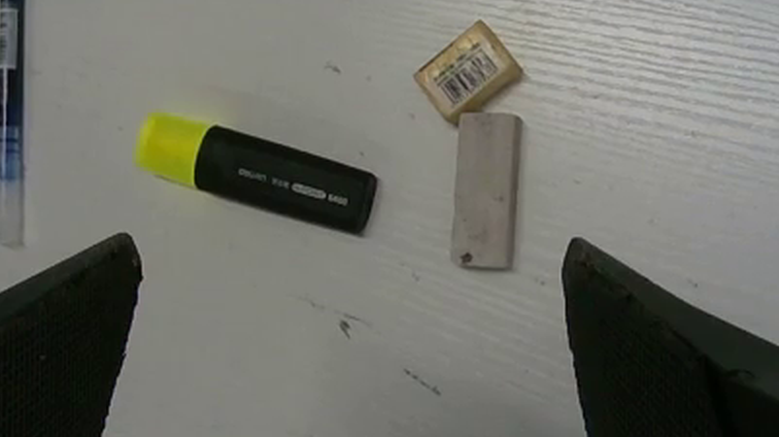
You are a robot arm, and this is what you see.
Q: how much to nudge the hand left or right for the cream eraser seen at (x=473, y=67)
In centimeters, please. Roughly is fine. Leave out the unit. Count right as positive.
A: 4
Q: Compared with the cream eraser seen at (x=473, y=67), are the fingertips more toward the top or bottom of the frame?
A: bottom
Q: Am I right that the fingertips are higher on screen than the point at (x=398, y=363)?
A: yes
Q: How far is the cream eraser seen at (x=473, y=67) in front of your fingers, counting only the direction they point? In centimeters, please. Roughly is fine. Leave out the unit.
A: 12
